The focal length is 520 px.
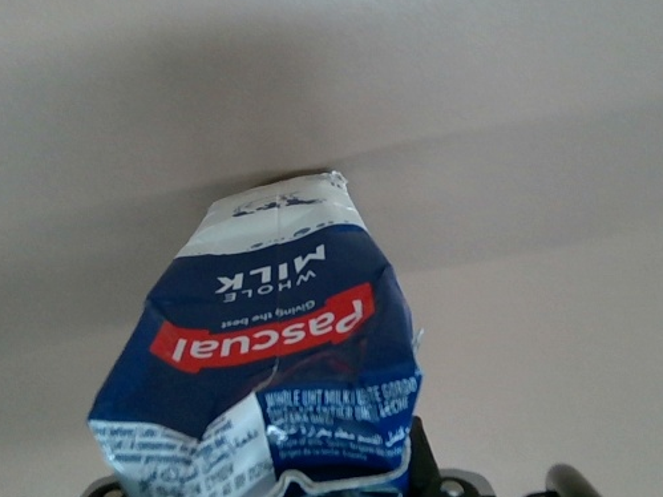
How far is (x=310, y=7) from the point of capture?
0.858 feet

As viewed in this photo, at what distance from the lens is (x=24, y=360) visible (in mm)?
340

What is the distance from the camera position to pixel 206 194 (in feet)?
0.984

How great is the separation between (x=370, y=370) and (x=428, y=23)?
221 millimetres

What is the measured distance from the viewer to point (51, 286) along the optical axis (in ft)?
1.045

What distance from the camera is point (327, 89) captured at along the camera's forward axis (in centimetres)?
27.9

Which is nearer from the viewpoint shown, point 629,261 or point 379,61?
point 379,61

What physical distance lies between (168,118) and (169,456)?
0.223 metres

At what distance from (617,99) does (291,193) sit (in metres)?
0.197

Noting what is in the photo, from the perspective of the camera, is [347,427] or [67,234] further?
[67,234]

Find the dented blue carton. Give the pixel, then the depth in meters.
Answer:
(266, 355), 0.117 meters

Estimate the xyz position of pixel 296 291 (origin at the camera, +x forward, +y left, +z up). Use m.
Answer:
(0.145, 0.010, -0.012)

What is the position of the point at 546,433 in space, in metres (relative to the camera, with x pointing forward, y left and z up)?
(0.396, -0.167, -0.144)

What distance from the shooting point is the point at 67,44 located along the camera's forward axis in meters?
0.262

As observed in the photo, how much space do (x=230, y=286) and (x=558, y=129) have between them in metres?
0.229

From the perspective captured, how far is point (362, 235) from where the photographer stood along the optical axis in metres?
0.175

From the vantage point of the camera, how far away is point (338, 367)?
0.107 m

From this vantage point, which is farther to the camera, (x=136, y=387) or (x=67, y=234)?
(x=67, y=234)
